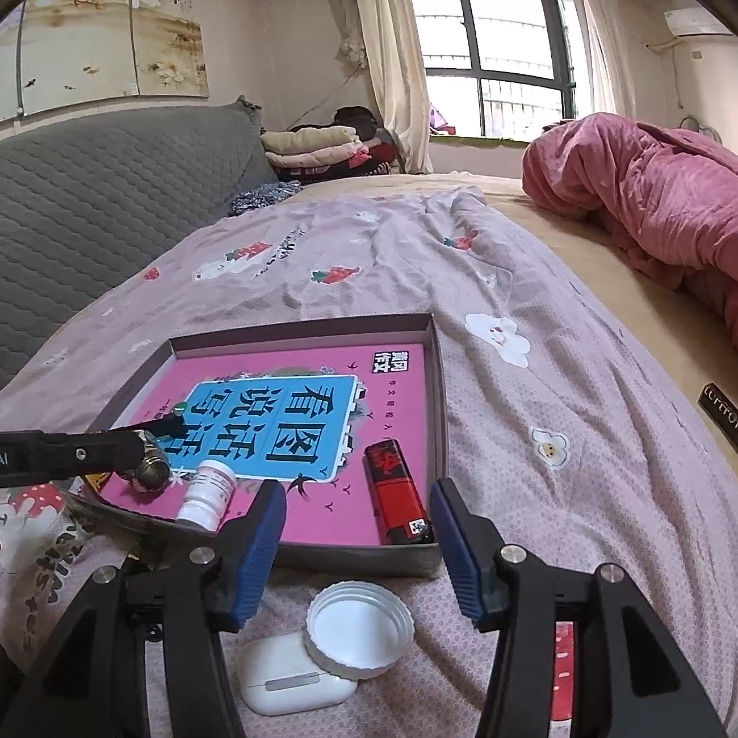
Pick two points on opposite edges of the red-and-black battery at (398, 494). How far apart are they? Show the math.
Real size ≈ 2.3 cm
Opposite edges: (377, 502), (416, 488)
Size in the image = √((416 - 377)² + (502 - 488)²) = 41 px
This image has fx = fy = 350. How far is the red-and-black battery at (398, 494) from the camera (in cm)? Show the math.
Distance = focal length × real size / size in the image = 350 × 2.3 / 41 = 19.6 cm
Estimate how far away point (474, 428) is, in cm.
24.0
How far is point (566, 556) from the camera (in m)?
0.158
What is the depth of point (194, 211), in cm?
101.9
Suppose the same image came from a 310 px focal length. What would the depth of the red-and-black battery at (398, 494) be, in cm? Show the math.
Distance = focal length × real size / size in the image = 310 × 2.3 / 41 = 17.4 cm
